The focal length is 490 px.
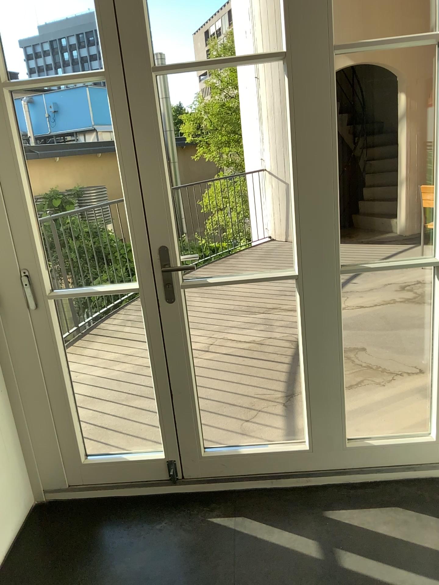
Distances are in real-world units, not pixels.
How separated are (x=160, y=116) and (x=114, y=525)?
5.36ft

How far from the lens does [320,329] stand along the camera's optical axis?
6.32 ft

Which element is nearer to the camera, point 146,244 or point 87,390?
point 146,244

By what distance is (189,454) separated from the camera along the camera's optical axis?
6.99ft

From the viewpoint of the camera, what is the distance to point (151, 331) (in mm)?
1968

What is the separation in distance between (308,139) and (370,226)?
276cm

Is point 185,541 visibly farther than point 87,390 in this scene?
No

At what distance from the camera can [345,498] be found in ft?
6.70

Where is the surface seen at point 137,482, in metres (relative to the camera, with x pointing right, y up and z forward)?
(-0.37, -0.86, 2.18)

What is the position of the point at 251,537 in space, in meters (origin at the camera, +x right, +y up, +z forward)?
(0.12, -0.95, 1.88)

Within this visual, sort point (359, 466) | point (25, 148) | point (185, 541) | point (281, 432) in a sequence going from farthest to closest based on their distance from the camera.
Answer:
point (281, 432) > point (25, 148) > point (359, 466) > point (185, 541)

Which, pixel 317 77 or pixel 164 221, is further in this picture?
pixel 164 221

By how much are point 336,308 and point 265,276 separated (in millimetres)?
308

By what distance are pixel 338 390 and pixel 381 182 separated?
8.96ft

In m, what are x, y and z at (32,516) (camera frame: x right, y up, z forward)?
(-0.82, -0.98, 2.11)

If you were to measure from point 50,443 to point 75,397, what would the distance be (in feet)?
0.72

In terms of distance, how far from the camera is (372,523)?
6.20ft

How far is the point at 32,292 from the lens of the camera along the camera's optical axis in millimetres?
1929

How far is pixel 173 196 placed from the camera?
1854 millimetres

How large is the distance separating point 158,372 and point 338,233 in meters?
0.92

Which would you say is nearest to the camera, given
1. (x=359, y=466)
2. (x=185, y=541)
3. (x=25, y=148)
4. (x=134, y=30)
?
(x=134, y=30)

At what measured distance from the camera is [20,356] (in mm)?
2014

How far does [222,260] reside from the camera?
207cm
